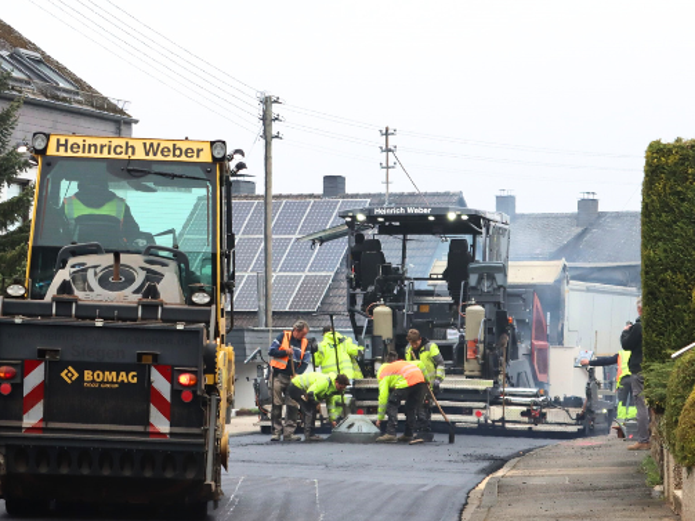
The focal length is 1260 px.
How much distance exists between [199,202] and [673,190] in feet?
15.8

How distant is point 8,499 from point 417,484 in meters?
4.54

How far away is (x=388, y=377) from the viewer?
18041 millimetres

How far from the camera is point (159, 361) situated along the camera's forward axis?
9.18 m

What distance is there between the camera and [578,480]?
12.6 metres

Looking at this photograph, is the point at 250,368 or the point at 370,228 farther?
the point at 250,368

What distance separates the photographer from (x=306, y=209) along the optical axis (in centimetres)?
3804

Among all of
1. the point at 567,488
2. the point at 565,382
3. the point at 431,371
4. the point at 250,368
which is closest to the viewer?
the point at 567,488

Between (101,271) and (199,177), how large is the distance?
3.93 feet

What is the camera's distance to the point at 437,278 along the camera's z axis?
2125cm

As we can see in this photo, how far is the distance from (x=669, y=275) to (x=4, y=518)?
21.8 ft

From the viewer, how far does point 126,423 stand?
921 cm

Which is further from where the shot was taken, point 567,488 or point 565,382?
point 565,382

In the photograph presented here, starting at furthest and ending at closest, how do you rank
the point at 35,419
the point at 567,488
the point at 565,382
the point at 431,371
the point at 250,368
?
the point at 250,368 > the point at 565,382 > the point at 431,371 > the point at 567,488 > the point at 35,419

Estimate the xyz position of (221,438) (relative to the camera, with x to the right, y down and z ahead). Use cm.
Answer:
(-97, 137, 969)

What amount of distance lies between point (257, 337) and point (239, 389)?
368 cm

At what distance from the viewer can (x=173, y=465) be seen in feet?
30.8

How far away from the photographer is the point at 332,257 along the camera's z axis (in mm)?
35520

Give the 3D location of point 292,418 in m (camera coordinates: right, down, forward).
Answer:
(-0.83, 2.36, 18.89)

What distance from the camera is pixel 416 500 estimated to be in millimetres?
11586

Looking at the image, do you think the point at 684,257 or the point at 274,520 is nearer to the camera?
the point at 274,520

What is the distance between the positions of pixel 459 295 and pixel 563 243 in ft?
138

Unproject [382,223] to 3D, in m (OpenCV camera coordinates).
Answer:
(0.56, -0.61, 20.49)
